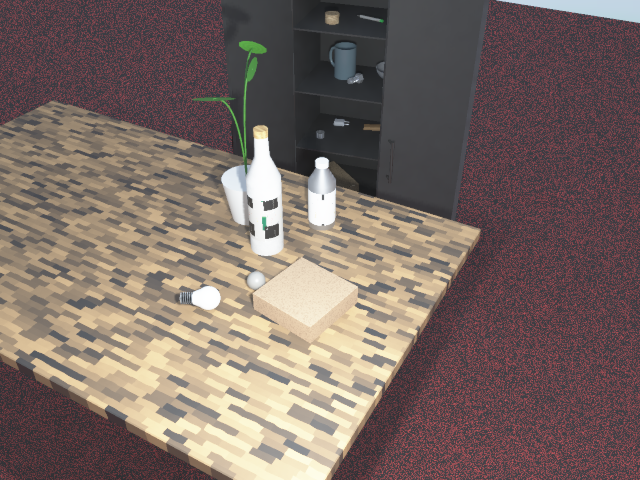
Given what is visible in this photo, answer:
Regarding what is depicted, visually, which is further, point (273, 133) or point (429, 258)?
point (273, 133)

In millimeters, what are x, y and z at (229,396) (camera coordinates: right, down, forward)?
(-161, 279, 1155)

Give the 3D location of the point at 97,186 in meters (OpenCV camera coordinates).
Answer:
(-0.585, -0.141, 1.708)

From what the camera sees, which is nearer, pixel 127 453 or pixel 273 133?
pixel 127 453

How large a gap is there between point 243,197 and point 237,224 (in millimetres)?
95

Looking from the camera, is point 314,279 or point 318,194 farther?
point 318,194

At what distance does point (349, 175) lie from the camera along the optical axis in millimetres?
2623

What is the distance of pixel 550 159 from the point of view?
3251mm

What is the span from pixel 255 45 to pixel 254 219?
1.272 ft

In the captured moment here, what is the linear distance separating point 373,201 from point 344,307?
42.3cm

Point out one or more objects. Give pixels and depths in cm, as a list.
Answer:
- bulb (202, 298): 130.3 cm

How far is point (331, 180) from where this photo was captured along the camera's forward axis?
148.8 centimetres

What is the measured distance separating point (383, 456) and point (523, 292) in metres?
0.923

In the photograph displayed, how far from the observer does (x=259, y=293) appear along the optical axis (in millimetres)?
1307

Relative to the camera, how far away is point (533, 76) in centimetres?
407.5

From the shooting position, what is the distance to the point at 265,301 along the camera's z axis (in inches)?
50.83

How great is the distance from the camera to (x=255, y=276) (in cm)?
135.9

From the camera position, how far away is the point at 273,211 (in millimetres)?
1409
